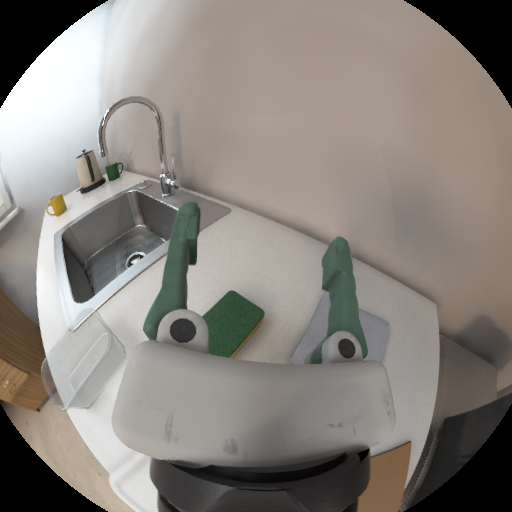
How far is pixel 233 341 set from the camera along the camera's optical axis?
0.204 m

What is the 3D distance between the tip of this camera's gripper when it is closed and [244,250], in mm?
242

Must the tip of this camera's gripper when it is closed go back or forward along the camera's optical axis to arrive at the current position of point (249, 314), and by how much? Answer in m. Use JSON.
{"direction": "forward", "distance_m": 0.099}

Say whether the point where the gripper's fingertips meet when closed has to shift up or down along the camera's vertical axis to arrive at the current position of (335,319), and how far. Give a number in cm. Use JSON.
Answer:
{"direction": "down", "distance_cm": 5.1}

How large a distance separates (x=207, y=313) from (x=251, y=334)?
2.63 inches

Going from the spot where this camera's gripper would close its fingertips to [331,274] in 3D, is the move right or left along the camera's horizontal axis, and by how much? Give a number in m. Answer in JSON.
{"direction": "right", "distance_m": 0.041}

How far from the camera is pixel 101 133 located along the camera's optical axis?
24.7cm

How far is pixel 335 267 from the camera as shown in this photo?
4.16 inches

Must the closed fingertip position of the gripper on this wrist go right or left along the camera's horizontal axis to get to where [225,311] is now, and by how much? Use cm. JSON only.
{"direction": "left", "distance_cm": 5.0}

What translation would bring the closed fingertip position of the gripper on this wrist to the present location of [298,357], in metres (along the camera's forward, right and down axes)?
(0.076, 0.050, 0.155)

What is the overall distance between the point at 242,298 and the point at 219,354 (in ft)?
0.290

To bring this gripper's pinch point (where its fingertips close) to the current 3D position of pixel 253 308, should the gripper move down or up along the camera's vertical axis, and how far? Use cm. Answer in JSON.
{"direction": "down", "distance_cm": 9.0}

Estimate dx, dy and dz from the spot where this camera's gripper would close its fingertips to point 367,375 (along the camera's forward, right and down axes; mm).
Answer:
(-94, 28, 56)

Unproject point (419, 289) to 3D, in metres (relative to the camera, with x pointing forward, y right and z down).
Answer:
(0.310, 0.413, 0.085)

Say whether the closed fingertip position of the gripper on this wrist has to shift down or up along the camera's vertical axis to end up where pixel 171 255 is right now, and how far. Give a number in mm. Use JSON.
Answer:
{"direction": "down", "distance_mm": 17}

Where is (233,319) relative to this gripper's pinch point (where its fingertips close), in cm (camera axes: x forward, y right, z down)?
(9.2, -3.8, 10.2)

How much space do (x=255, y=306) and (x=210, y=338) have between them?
7.7 centimetres

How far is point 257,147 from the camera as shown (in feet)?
1.212

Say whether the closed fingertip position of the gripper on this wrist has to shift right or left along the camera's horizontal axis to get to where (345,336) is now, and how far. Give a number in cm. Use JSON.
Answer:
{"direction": "right", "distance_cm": 3.0}

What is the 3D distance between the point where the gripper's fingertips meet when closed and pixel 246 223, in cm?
32.2
